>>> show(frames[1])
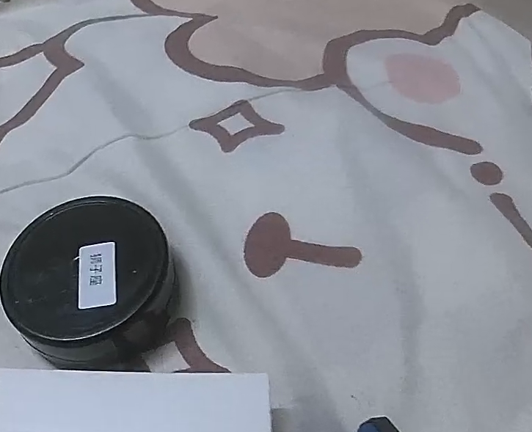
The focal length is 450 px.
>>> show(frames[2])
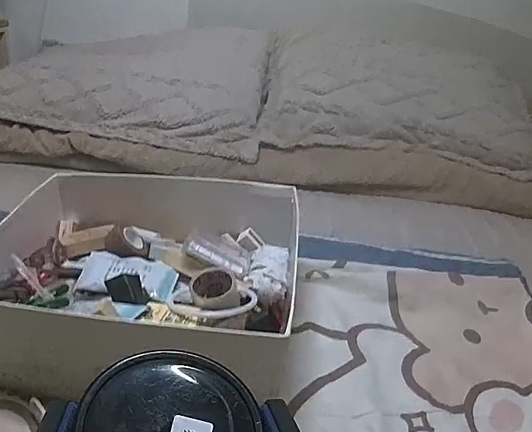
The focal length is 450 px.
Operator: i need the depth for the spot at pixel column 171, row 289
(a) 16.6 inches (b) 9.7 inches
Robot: a
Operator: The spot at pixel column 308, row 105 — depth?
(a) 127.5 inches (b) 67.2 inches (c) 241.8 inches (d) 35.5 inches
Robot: d
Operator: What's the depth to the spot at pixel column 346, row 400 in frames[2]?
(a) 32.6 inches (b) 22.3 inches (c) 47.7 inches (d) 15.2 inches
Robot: d
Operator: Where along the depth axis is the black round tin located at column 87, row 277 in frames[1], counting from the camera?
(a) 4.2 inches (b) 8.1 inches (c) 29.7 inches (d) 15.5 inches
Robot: a
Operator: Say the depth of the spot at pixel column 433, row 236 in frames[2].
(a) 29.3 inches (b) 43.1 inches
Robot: a
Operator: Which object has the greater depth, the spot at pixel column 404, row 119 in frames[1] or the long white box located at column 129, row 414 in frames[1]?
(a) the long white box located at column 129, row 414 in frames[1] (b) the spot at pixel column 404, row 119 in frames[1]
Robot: b
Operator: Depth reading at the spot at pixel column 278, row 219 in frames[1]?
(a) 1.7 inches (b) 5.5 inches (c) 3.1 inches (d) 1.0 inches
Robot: b
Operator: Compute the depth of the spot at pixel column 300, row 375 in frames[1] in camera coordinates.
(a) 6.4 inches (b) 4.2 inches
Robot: b
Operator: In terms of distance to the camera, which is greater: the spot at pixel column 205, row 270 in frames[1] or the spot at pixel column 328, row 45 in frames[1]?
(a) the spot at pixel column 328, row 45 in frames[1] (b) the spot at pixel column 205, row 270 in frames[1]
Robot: a
